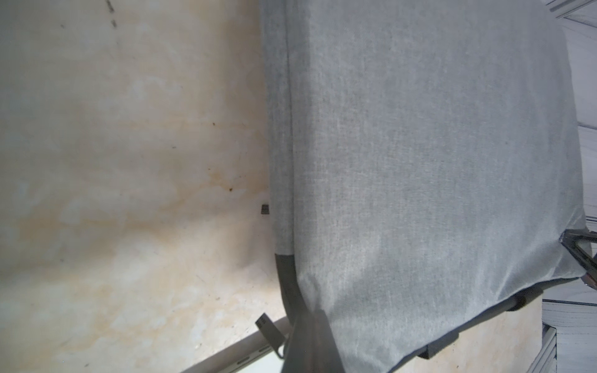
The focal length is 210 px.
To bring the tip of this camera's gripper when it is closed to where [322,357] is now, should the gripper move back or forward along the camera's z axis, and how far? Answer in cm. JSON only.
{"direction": "back", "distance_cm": 3.1}

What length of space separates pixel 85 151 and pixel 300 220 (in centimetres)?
11.1

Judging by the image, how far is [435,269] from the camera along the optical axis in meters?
0.121

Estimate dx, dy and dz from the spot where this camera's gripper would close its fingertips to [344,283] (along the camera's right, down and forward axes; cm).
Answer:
(2.1, -0.8, 0.5)

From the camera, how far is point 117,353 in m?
0.110

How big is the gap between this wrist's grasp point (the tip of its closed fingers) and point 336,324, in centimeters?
2.1

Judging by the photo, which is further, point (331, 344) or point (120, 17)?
point (120, 17)

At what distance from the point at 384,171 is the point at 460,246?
0.079m

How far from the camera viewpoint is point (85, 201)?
0.103m

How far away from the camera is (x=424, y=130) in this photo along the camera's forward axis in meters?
0.111

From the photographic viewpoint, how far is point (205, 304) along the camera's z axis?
131 mm

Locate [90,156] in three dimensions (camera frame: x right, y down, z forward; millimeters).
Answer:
(-104, -15, 103)

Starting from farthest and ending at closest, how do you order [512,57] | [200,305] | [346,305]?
[512,57] → [200,305] → [346,305]

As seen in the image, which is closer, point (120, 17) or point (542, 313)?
point (120, 17)

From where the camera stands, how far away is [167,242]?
0.120m

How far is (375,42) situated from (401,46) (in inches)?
0.67

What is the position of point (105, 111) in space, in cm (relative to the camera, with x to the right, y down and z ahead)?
(-9.9, -3.7, 10.5)

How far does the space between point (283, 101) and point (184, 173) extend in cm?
7.7

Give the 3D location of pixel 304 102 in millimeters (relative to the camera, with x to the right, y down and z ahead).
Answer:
(2, -33, 84)

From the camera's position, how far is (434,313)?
0.124 meters

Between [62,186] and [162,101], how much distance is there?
0.060 metres

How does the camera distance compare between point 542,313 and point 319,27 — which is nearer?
point 319,27

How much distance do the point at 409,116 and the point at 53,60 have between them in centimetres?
17.0

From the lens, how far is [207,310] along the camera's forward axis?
0.132 m

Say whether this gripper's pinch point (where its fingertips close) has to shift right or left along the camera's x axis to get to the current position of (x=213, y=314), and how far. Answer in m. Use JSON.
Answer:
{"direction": "left", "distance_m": 0.056}

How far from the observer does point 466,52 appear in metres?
0.127

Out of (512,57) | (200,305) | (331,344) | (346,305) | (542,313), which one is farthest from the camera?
(542,313)
